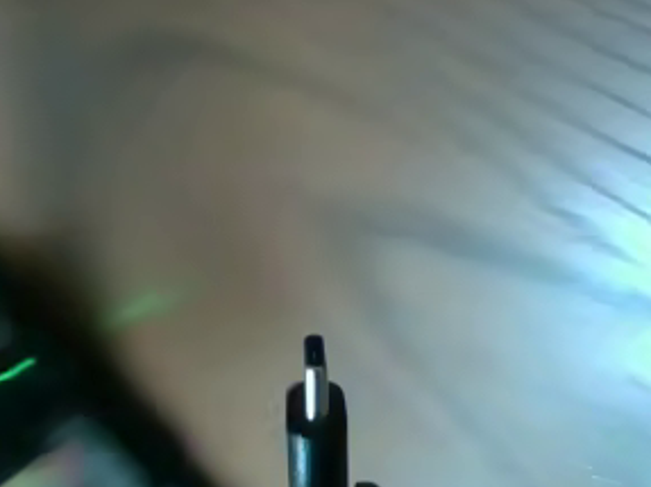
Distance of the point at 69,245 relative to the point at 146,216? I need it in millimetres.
82 millimetres.

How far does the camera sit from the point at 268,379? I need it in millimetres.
273 millimetres.

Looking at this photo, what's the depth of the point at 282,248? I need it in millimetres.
242 millimetres.

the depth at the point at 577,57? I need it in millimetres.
155 millimetres.

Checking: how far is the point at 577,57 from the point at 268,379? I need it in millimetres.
165 millimetres.

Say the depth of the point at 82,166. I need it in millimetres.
318 millimetres.

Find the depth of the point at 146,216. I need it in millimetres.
295 millimetres.

